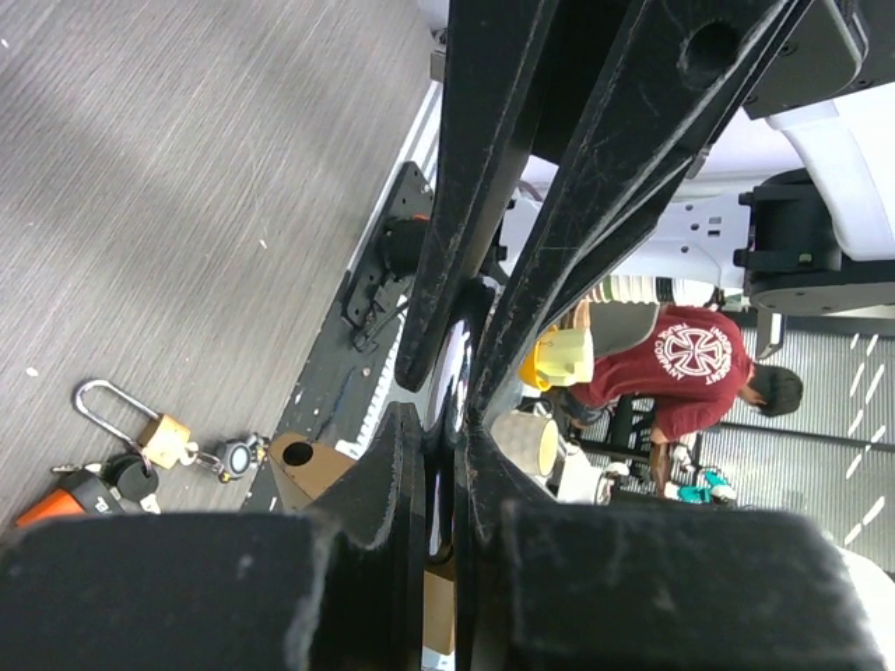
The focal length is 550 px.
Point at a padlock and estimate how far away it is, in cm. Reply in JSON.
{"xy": [162, 441], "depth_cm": 36.4}
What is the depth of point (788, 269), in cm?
38.3
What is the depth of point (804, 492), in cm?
343.5
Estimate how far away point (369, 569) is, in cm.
4.3
